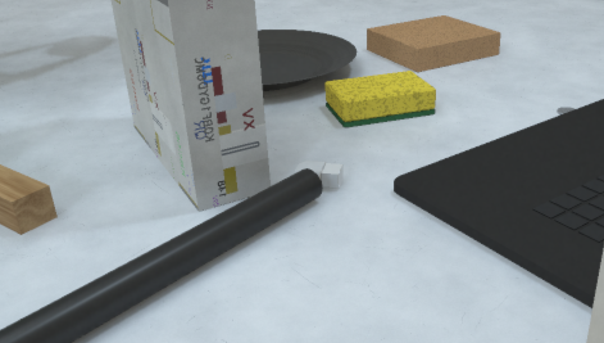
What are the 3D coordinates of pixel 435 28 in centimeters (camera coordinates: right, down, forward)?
(17.5, -18.7, 83.0)

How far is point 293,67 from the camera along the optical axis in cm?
79.5

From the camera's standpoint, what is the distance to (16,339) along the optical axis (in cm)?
34.2

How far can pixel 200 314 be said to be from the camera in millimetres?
387

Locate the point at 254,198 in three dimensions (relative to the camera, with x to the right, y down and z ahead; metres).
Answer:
(-0.033, 0.019, 0.457)

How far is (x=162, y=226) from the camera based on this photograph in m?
0.48

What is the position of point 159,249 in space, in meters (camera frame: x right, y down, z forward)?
(-0.088, 0.048, 0.406)

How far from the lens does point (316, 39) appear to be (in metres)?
0.85

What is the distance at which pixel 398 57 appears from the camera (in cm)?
79.6

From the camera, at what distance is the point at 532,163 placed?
51.0 cm

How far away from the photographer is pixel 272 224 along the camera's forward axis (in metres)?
0.47

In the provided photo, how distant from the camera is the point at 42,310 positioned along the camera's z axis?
359 millimetres
